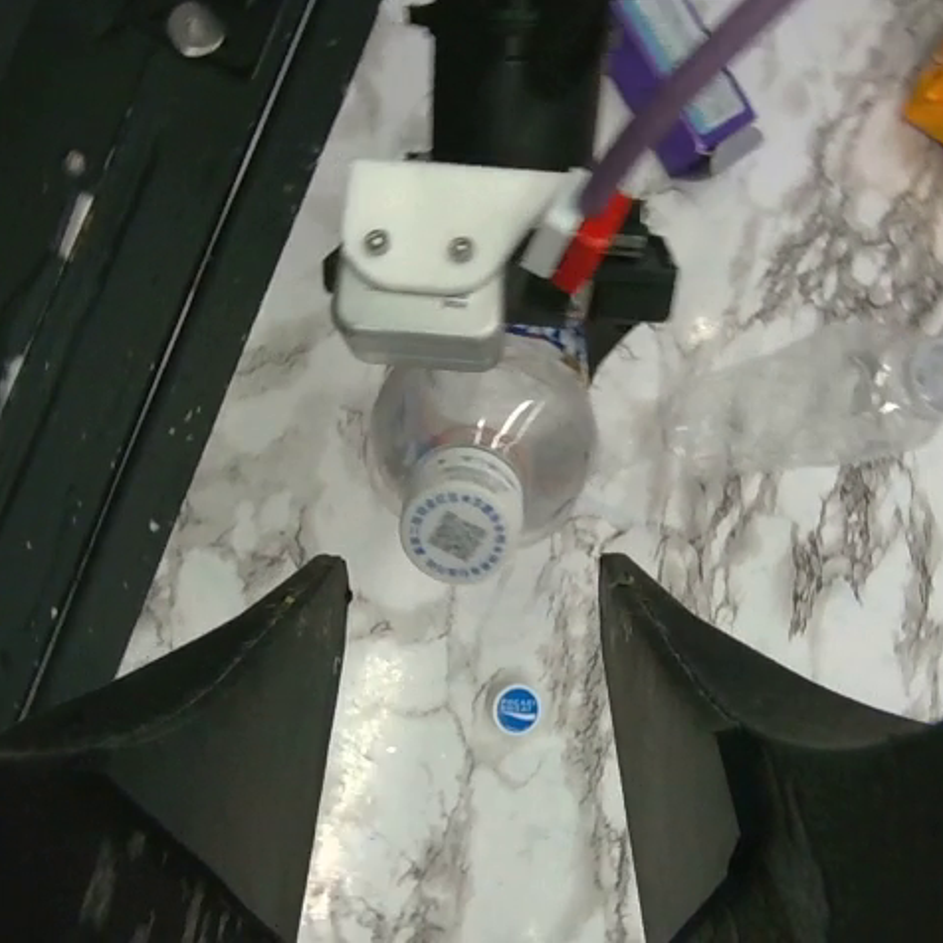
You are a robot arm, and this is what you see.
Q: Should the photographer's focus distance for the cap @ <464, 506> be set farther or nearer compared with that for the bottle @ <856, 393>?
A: nearer
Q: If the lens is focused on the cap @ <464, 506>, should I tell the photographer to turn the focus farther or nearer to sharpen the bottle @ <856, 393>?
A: farther
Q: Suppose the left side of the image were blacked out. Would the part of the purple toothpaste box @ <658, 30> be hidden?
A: no
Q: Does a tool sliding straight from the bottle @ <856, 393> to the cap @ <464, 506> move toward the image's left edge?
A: yes
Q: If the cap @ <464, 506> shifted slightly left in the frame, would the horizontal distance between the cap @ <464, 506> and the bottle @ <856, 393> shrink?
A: no
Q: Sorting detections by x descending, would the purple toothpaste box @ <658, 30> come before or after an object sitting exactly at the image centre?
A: before
